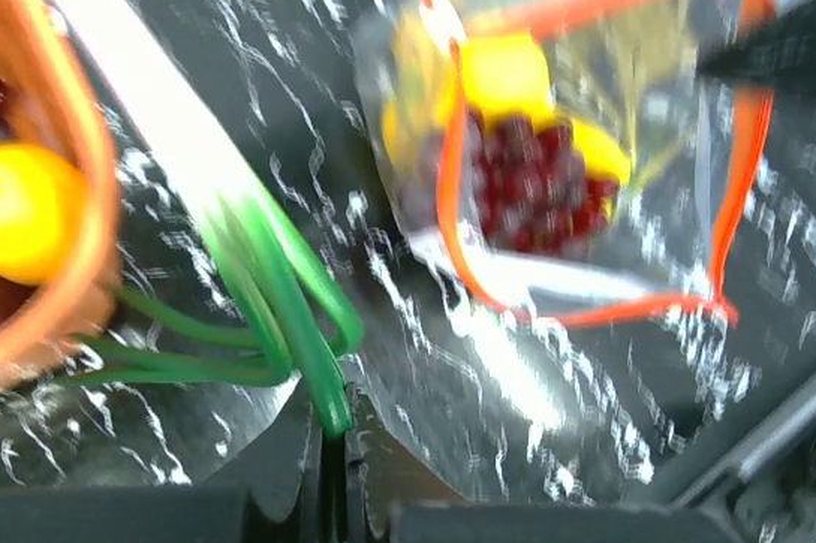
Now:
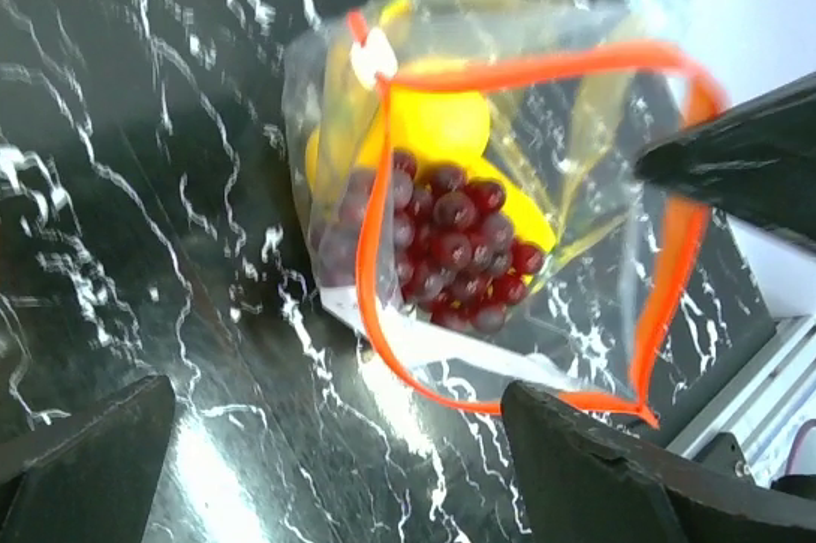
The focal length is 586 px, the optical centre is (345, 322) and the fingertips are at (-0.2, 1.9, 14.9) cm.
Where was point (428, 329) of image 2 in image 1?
[512, 260]
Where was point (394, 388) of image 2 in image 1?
[483, 333]
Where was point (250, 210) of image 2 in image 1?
[337, 181]
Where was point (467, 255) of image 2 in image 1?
[541, 189]
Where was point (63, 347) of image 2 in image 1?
[188, 309]
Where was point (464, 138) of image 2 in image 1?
[525, 87]
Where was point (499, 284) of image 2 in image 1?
[578, 216]
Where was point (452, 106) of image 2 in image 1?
[510, 58]
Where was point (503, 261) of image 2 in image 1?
[579, 191]
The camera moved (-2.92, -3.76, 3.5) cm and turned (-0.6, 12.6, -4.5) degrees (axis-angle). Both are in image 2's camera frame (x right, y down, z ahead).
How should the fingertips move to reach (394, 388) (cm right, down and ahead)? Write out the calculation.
Same point in image 1: (483, 333)
Lens distortion: small
Without the rotation = (483, 333) rotated by (0.6, -12.6, 4.5) degrees = (351, 332)
Parallax in y = 332 - 388 = -56 px
Pixels from centre = 332 - 322 = 10 px
Depth = (focal length · move down - pixels from centre · move ahead) / parallax = (586 · (-3.76) - 10 · 3.5) / (-56) = (-2203.36 - 35) / (-56) = -2238.36 / (-56) = 40.0 cm
Right of the camera = (x - centre x) · depth / focal length = (394 - 345) · 40.0 / 586 = 3.3 cm
Down from the camera = (y - centre y) · depth / focal length = (388 - 322) · 40.0 / 586 = 4.5 cm
Offset = (right, down, depth) - fingertips = (3.3, 4.5, 40.0) - (-0.2, 1.9, 14.9) = (3.5, 2.6, 25.1) cm
If I closed now, would that point be between the fingertips? no
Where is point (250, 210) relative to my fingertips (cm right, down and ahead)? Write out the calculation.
Same point in image 1: (337, 181)
Lens distortion: small
Without the rotation = (337, 181) rotated by (0.6, -12.6, 4.5) degrees = (217, 165)
Parallax in y = 165 - 210 = -45 px
Pixels from centre = 165 - 322 = -157 px
Depth = (focal length · move down - pixels from centre · move ahead) / parallax = (586 · (-3.76) - (-157) · 3.5) / (-45) = (-2203.36 - (-549.5)) / (-45) = -1653.86 / (-45) = 36.8 cm
Right of the camera = (x - centre x) · depth / focal length = (250 - 345) · 36.8 / 586 = -6.0 cm
Down from the camera = (y - centre y) · depth / focal length = (210 - 322) · 36.8 / 586 = -7.0 cm
Offset = (right, down, depth) - fingertips = (-6.0, -7.0, 36.8) - (-0.2, 1.9, 14.9) = (-5.8, -8.9, 21.9) cm
If I closed now, would that point be between the fingertips? no
